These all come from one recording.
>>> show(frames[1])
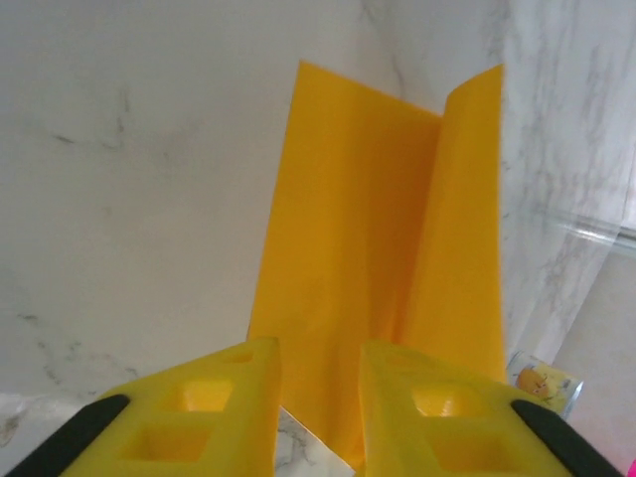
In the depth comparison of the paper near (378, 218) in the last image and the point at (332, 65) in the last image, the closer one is the point at (332, 65) in the last image.
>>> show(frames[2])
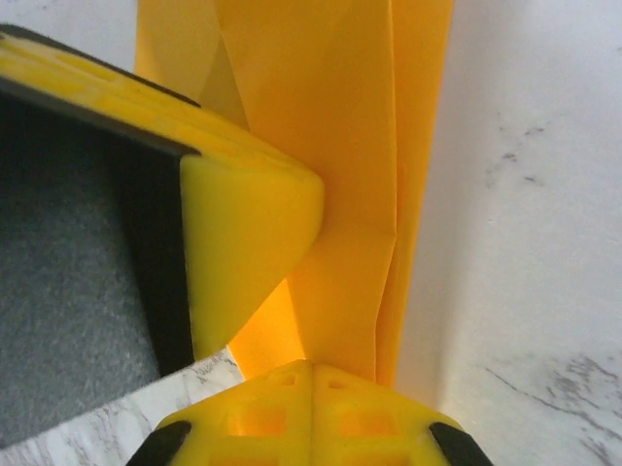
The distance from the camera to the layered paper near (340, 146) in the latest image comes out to 8 centimetres.
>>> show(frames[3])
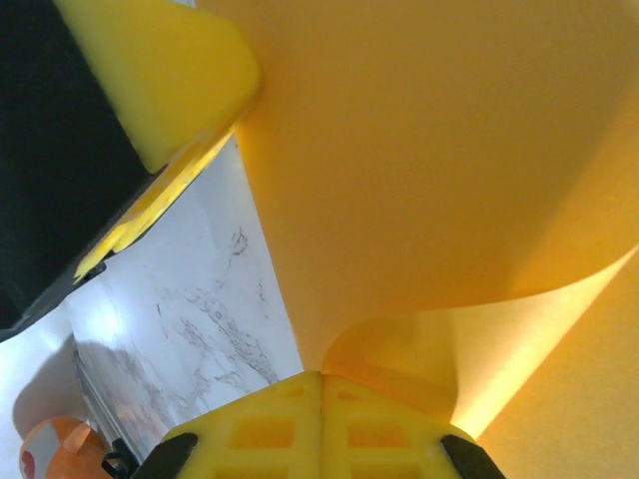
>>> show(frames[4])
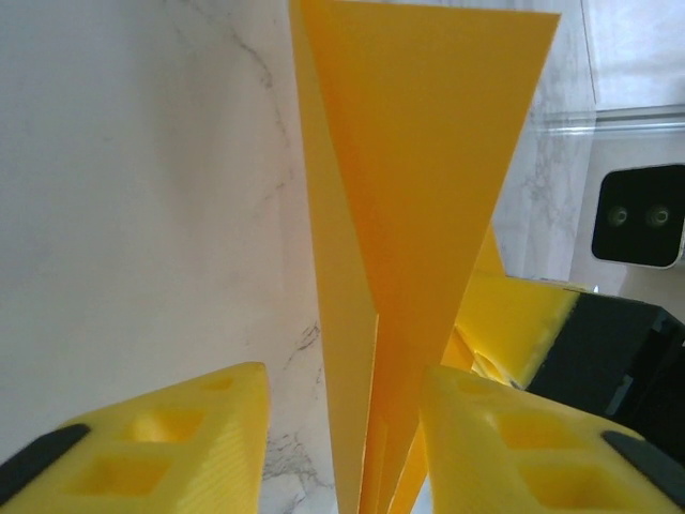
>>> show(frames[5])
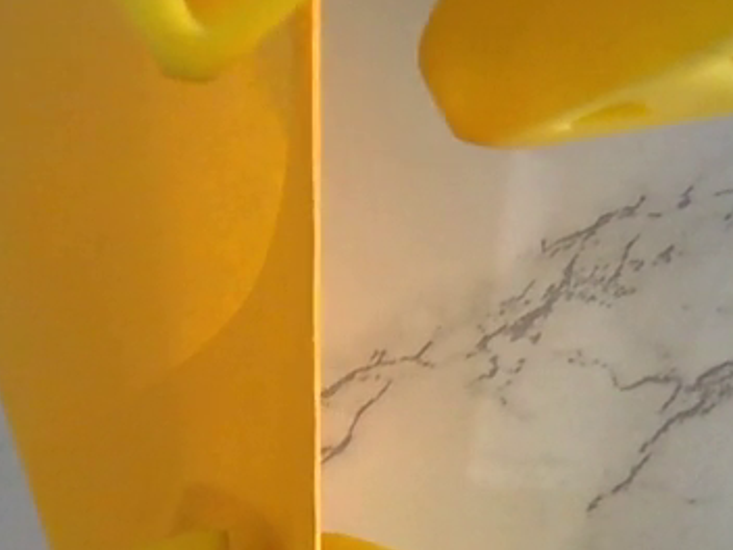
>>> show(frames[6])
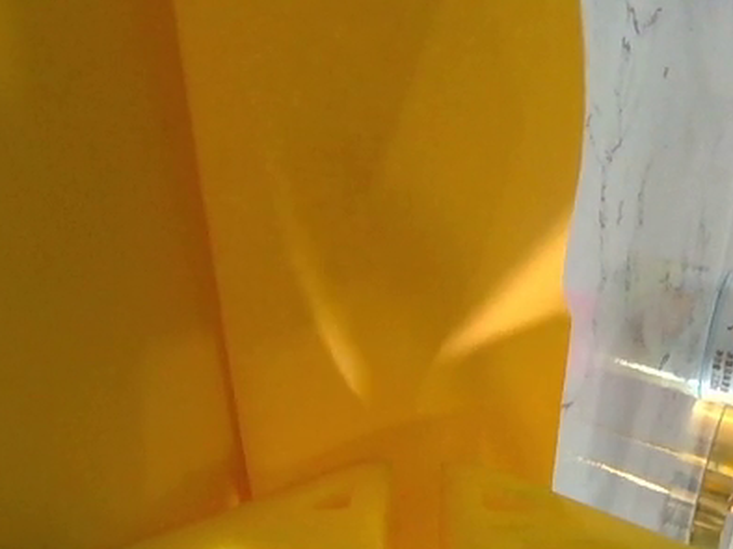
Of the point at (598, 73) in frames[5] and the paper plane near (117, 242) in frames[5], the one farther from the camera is the paper plane near (117, 242) in frames[5].
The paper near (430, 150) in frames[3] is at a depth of 7 centimetres.
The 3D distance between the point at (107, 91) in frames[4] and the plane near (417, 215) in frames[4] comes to 7 centimetres.
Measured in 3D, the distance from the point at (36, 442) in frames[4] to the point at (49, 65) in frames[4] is 7 centimetres.
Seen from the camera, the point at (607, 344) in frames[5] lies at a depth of 11 centimetres.
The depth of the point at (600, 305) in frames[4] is 13 centimetres.
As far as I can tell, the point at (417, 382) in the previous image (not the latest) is 11 centimetres from the camera.
